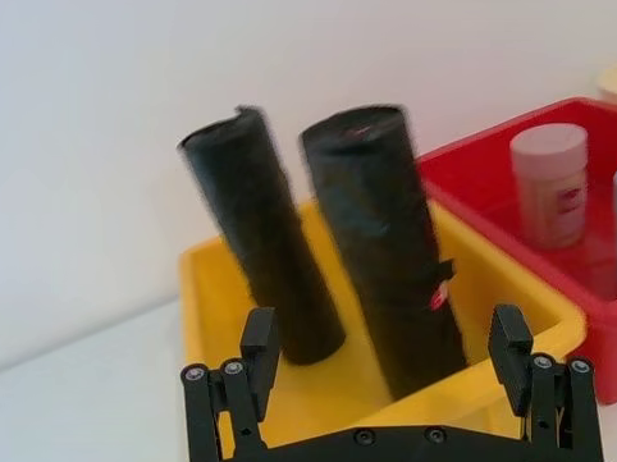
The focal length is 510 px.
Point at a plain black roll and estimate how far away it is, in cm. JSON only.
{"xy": [257, 236], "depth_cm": 27.6}
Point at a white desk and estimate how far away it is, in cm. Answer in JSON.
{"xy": [74, 453], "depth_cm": 32.1}
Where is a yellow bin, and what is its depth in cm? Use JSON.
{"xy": [200, 311], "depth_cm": 32.0}
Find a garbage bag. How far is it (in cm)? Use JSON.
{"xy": [382, 248], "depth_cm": 21.6}
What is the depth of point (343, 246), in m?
0.223
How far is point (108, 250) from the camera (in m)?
0.418
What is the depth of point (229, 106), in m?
0.402
